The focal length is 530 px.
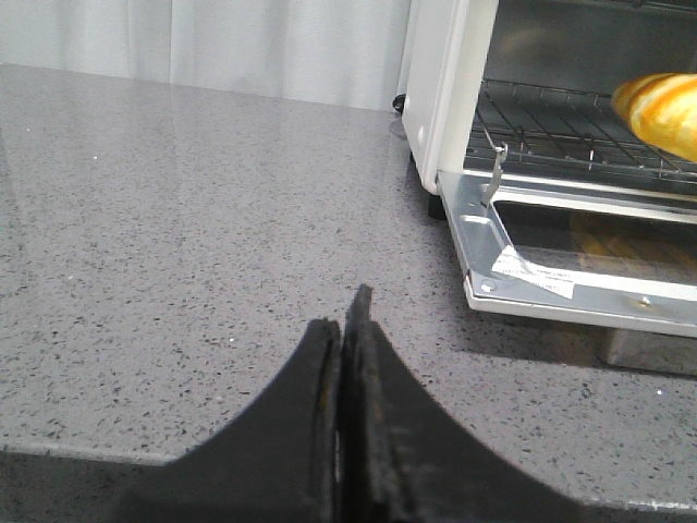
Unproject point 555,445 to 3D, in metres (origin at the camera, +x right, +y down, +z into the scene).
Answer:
(0.081, 0.082, 0.212)

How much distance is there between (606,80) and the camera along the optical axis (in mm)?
584

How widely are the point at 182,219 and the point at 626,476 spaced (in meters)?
0.286

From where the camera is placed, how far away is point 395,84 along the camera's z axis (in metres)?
0.740

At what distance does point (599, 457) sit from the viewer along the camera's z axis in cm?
20.9

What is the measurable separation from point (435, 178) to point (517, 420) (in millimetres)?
199

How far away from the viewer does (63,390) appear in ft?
0.685

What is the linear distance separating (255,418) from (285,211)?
319 millimetres

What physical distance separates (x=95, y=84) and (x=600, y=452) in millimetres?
696

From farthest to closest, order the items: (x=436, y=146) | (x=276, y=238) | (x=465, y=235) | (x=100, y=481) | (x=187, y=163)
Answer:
(x=187, y=163) → (x=436, y=146) → (x=276, y=238) → (x=465, y=235) → (x=100, y=481)

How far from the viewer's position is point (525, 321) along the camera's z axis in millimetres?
290

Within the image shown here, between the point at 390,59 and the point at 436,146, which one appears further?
the point at 390,59

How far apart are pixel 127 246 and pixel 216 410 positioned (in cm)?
14.8

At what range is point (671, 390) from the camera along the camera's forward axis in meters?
0.252

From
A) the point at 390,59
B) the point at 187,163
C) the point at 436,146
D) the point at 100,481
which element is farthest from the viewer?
the point at 390,59

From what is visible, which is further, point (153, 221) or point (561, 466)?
point (153, 221)

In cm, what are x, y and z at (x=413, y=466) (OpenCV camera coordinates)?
(0.8, 2.8, 6.5)

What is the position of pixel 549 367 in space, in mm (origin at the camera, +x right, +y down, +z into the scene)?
(96, 62, 257)

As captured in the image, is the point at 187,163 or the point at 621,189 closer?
the point at 621,189

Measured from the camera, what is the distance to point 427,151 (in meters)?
0.384

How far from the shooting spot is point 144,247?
317mm

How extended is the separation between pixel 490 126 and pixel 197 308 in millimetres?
377

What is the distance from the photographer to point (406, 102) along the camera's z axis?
21.38 inches
